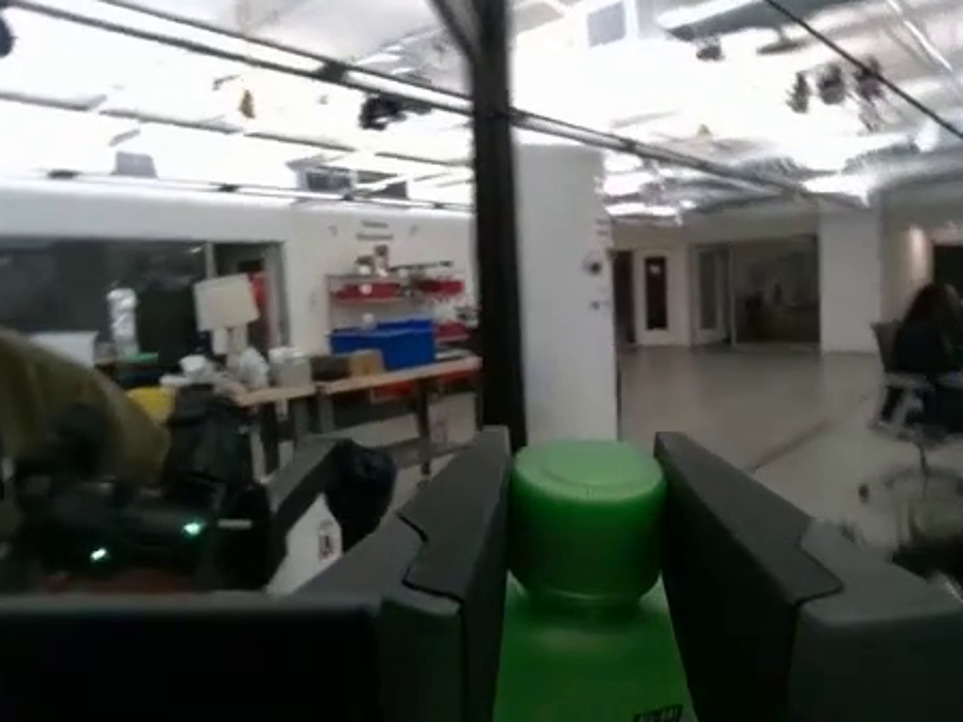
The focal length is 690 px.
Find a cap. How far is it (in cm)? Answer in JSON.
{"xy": [586, 498], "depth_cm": 8.9}
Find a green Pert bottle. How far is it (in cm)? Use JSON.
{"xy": [590, 669], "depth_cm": 9.2}
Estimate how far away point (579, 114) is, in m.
5.099
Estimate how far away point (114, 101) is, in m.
4.399
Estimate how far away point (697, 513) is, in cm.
8.0
